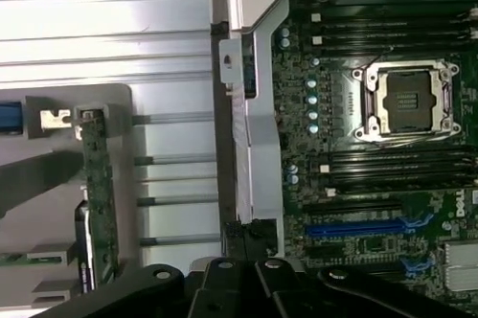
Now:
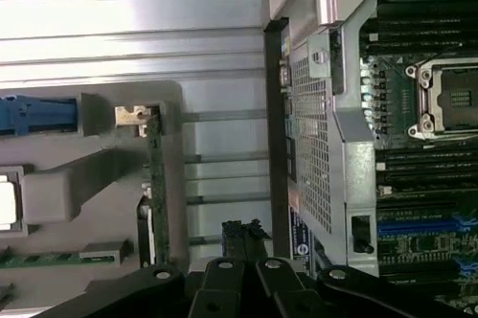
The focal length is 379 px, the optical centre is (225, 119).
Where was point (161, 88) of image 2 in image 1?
[108, 91]
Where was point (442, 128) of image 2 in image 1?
[388, 131]
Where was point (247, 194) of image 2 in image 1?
[197, 196]
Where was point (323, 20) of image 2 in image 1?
[233, 26]
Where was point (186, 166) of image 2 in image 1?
[135, 168]
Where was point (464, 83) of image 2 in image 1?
[410, 86]
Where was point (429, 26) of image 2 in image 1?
[375, 29]
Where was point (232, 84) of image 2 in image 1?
[181, 87]
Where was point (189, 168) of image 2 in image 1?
[139, 169]
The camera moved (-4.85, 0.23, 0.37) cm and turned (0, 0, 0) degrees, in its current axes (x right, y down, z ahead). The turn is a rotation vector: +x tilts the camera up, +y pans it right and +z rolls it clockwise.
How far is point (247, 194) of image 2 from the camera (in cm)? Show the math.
Match in image 1: (197, 196)
Lens distortion: small
Without the rotation = (197, 196) rotated by (0, 0, 0) degrees = (197, 196)
Parallax in x = 197 - 247 = -50 px
Pixels from centre = 197 - 225 = -28 px
Depth = (focal length · move right - pixels from centre · move ahead) / parallax = (379 · (-4.85) - (-28) · 0.37) / (-50) = (-1838.15 - (-10.36)) / (-50) = -1827.79 / (-50) = 36.6 cm
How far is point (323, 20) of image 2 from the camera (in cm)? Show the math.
Match in image 1: (233, 26)
Lens distortion: small
Without the rotation = (233, 26) rotated by (0, 0, 0) degrees = (233, 26)
Parallax in x = 233 - 323 = -90 px
Pixels from centre = 233 - 225 = 8 px
Depth = (focal length · move right - pixels from centre · move ahead) / parallax = (379 · (-4.85) - 8 · 0.37) / (-90) = (-1838.15 - 2.96) / (-90) = -1841.11 / (-90) = 20.5 cm
